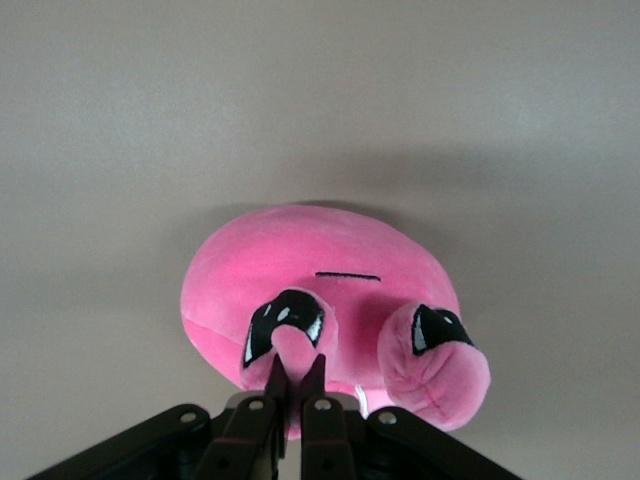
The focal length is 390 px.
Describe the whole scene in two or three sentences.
A soft pink plush toy with a rounded body and two bulging parts bearing black and white patches sits against a plain greyish surface. A black two-fingered gripper reaches in from the bottom of the view and pinches part of the toy. Soft shadows fall on the surface around it.
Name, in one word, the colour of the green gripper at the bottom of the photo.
Black
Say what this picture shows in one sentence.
A black gripper is closed on part of a pink plush toy that has black and white eye-like patches, against a plain grey surface.
Does the pink toy @ x=300, y=265 appear closer to the camera than the surface at x=485, y=242 in this picture? Reply YES or NO.
YES.
